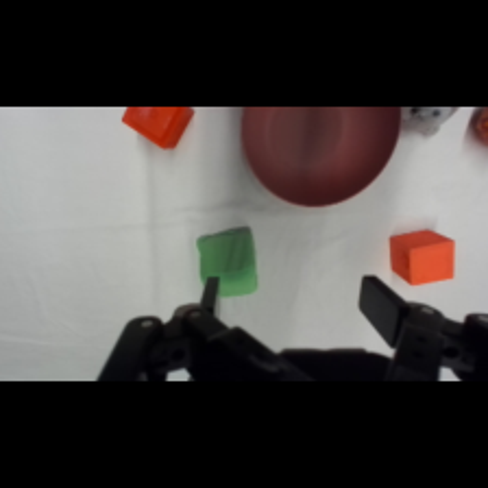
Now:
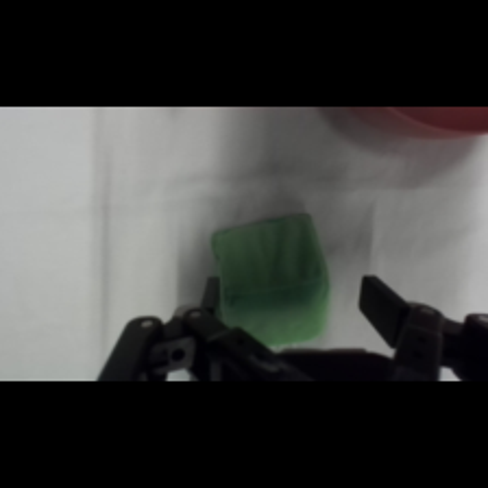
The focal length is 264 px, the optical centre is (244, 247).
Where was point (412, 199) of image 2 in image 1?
[308, 218]
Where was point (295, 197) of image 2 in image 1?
[242, 217]
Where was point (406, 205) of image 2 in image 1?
[304, 222]
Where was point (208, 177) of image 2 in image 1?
[193, 207]
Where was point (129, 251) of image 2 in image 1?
[153, 247]
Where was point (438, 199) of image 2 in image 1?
[322, 218]
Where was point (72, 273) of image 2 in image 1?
[124, 258]
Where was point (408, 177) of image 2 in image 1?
[305, 206]
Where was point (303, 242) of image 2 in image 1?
[243, 246]
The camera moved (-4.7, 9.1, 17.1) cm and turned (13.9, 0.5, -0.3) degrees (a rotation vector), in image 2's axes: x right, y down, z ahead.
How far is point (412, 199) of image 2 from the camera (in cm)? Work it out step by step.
Same point in image 1: (308, 218)
Lens distortion: small
Corrected for the turn = (308, 218) rotated by (-13.9, -0.5, 0.3) degrees = (306, 283)
Shift in x = 306 - 412 = -106 px
Pixels from centre = 306 - 244 = 62 px
Depth = (focal length * move right - pixels from centre * move ahead) / shift = (264 * (-4.7) - 62 * 17.1) / (-106) = (-1240.8 - 1060.2) / (-106) = -2301 / (-106) = 21.7 cm
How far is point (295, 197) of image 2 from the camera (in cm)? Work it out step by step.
Same point in image 1: (242, 217)
Lens distortion: small
Corrected for the turn = (242, 217) rotated by (-13.9, -0.5, 0.3) degrees = (240, 281)
Shift in y = 281 - 197 = 84 px
Pixels from centre = 281 - 247 = 34 px
Depth = (focal length * move down - pixels from centre * move ahead) / shift = (264 * 9.1 - 34 * 17.1) / 84 = (2402.4 - 581.4) / 84 = 1821 / 84 = 21.7 cm
